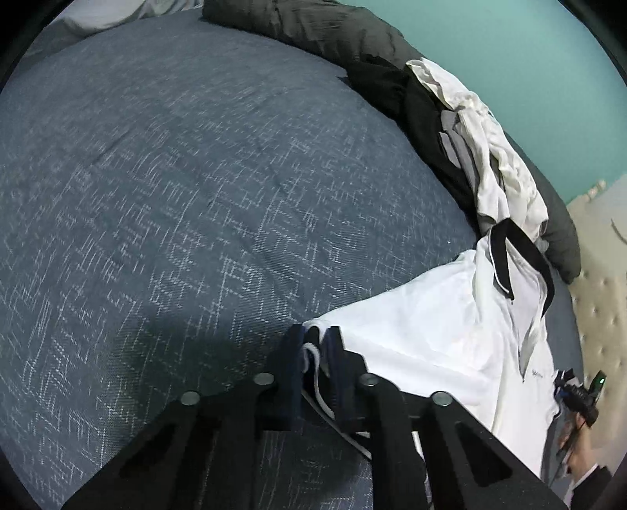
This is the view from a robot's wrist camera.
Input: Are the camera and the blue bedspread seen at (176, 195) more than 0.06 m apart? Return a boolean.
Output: True
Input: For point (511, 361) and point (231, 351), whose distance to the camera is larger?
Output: Point (511, 361).
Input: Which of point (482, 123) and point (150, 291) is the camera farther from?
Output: Point (482, 123).
